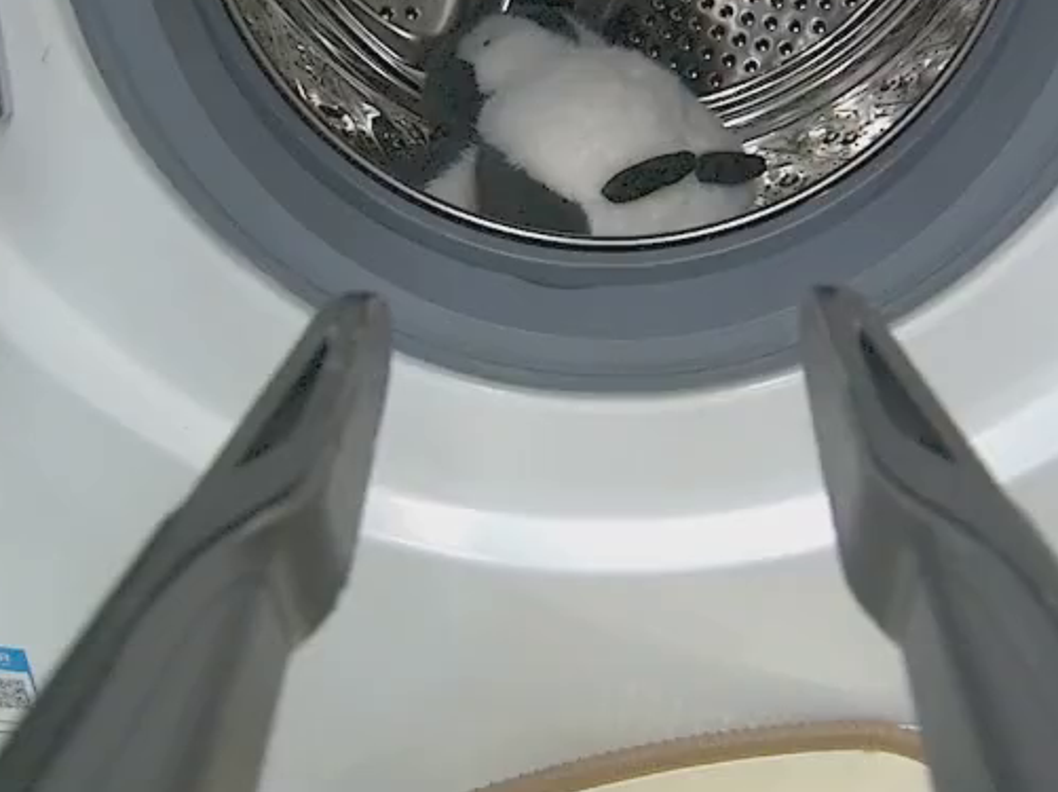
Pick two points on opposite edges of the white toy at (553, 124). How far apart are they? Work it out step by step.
Physical size ~ 17.2 cm
Edges: (434, 113), (737, 143)
Size in pixels = sqrt((737 - 434)**2 + (143 - 113)**2) = 304 px
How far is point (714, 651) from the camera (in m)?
0.455
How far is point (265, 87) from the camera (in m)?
0.413
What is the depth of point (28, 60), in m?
0.332
